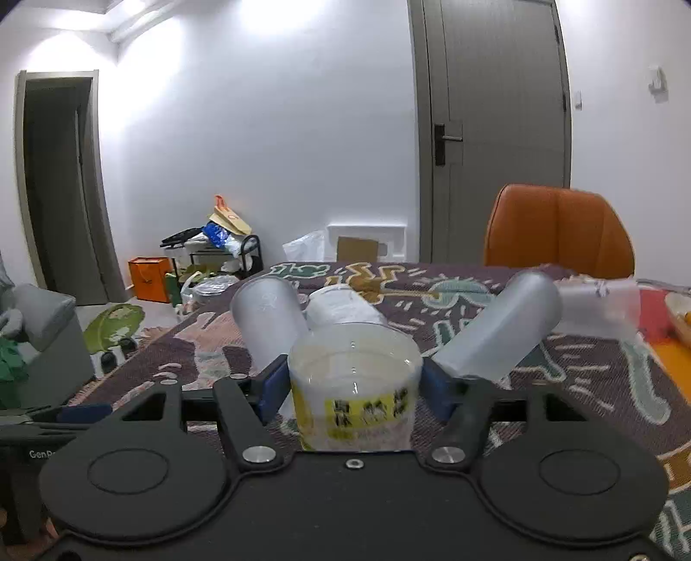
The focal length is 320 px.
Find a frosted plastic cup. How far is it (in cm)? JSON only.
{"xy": [353, 374], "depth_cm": 11.6}
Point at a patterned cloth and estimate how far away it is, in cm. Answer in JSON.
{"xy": [430, 302], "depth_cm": 45.6}
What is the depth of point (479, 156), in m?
1.514
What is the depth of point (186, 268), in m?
2.033
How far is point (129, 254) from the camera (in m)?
2.218
